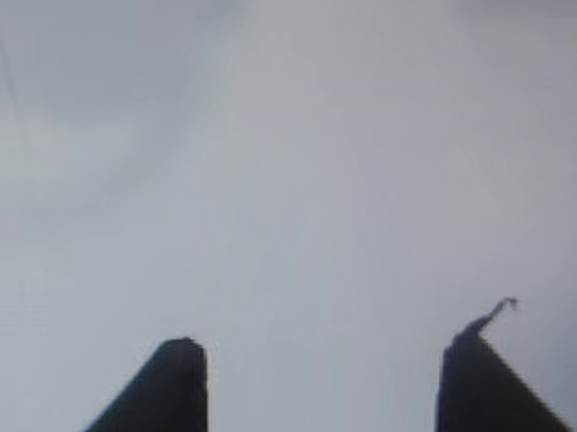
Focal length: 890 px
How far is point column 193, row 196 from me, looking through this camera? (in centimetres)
25 centimetres

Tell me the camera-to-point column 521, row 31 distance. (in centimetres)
24 centimetres

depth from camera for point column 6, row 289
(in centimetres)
25 centimetres

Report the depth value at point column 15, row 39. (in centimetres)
24 centimetres

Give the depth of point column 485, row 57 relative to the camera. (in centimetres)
25 centimetres

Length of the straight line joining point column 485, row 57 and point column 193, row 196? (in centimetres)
9 centimetres

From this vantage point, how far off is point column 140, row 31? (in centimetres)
24 centimetres

